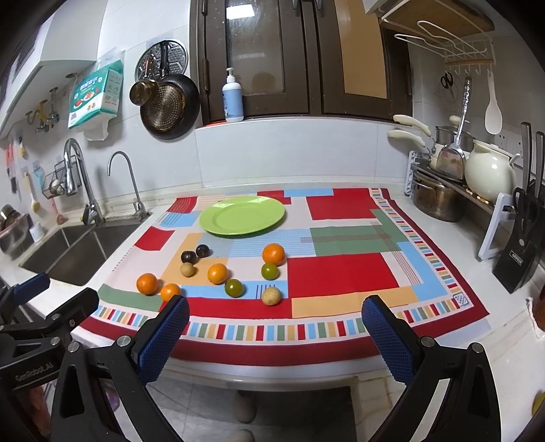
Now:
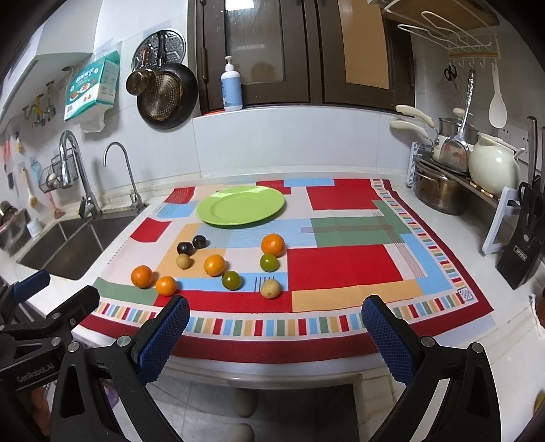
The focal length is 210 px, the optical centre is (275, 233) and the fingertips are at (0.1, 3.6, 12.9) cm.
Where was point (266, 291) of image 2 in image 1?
[267, 298]
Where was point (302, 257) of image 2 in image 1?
[302, 266]
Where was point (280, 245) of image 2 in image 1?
[280, 254]
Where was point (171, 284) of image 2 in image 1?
[175, 291]
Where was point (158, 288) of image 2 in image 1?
[163, 295]
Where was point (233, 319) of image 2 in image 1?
[235, 325]
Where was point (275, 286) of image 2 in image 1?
[276, 294]
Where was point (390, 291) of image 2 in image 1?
[386, 298]
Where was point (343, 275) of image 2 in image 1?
[341, 283]
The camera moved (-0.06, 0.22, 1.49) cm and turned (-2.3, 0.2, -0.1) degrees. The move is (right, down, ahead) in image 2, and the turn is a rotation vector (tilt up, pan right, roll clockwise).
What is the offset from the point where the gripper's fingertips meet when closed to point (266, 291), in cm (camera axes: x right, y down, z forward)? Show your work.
In image 1: (267, 298)
Lens distortion: small
With the camera's turn undone = (267, 298) rotated by (2.3, -0.2, 0.1) degrees = (266, 289)
Parallax in y = 289 - 291 = -2 px, too small to triangulate
Depth by eye ≈ 27.5 cm
Right of the camera ≈ -1.3 cm
Down from the camera ≈ 7.7 cm
From the fingertips = (right, down, depth) - fingertips = (-1.3, 7.7, 27.5) - (0.1, 3.6, 12.9) = (-1.4, 4.1, 14.6) cm
Would the fingertips close on that exact spot? no
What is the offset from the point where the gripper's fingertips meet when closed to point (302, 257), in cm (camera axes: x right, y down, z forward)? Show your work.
In image 1: (302, 266)
Lens distortion: small
With the camera's turn undone = (302, 266) rotated by (2.3, -0.2, 0.1) degrees = (301, 257)
Parallax in x = 301 - 302 = -1 px, too small to triangulate
Depth by eye ≈ 35.5 cm
Right of the camera = (x - centre x) * depth / focal length = (302 - 275) * 35.5 / 210 = 4.6 cm
Down from the camera = (y - centre y) * depth / focal length = (257 - 233) * 35.5 / 210 = 4.1 cm
From the fingertips = (right, down, depth) - fingertips = (4.6, 4.1, 35.5) - (0.1, 3.6, 12.9) = (4.5, 0.5, 22.6) cm
Would the fingertips close on that exact spot? no
